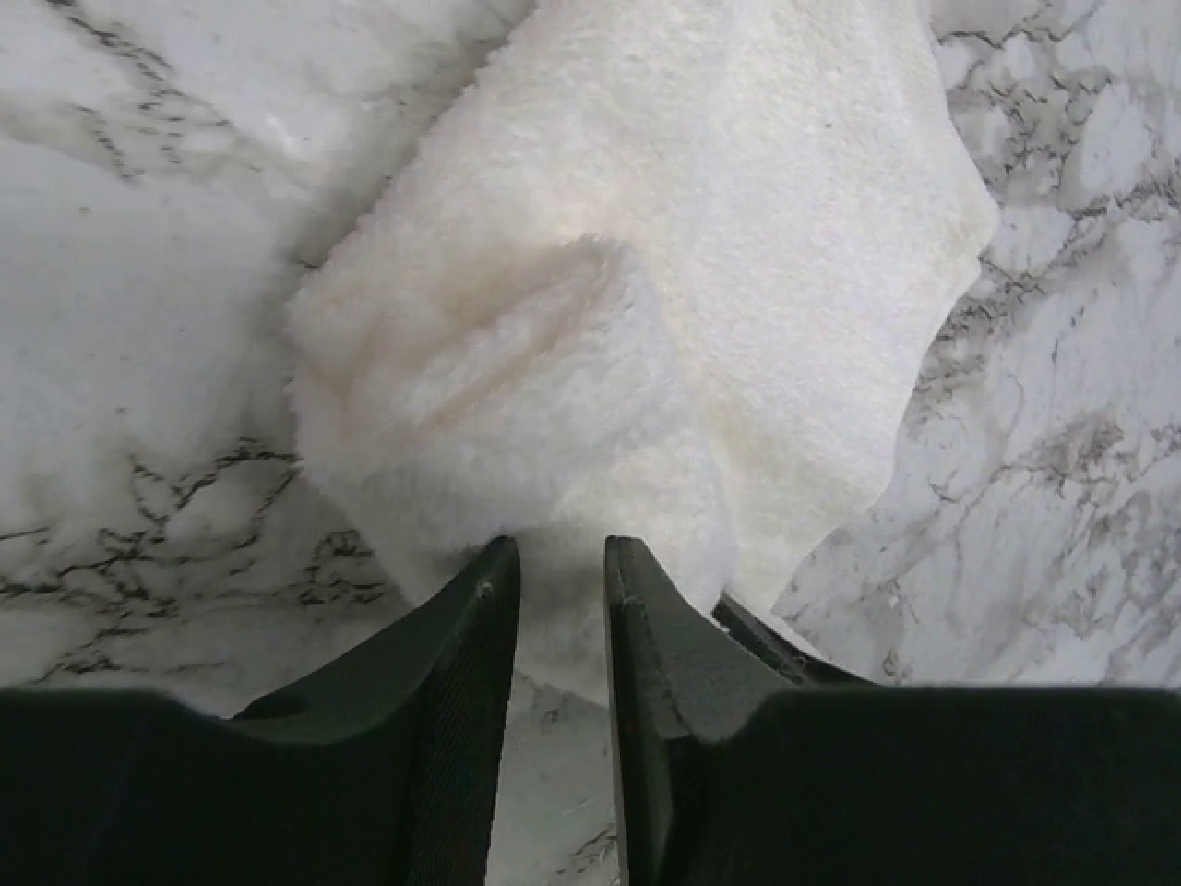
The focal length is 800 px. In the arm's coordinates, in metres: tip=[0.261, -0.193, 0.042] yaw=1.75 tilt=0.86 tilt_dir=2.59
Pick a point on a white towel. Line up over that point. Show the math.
White towel: pixel (617, 322)
Where the gripper would land: (550, 546)
Offset right in the image ≈ 0.013 m
Offset up in the image ≈ 0.041 m
Image right, in the arm's axes = (cos(yaw), sin(yaw)) = (cos(1.75), sin(1.75)) = (-0.178, 0.984)
Image up, in the arm's axes = (-sin(yaw), cos(yaw)) = (-0.984, -0.178)
Move = offset right × image right + offset up × image up = 0.013 × (-0.178, 0.984) + 0.041 × (-0.984, -0.178) = (-0.043, 0.005) m
New position = tip + move = (0.261, -0.193) + (-0.043, 0.005) = (0.218, -0.188) m
Distance to move = √((-0.043)² + 0.005²) = 0.043 m
Lined up before moving (within 0.02 m)? 0.043 ≥ 0.02, so no
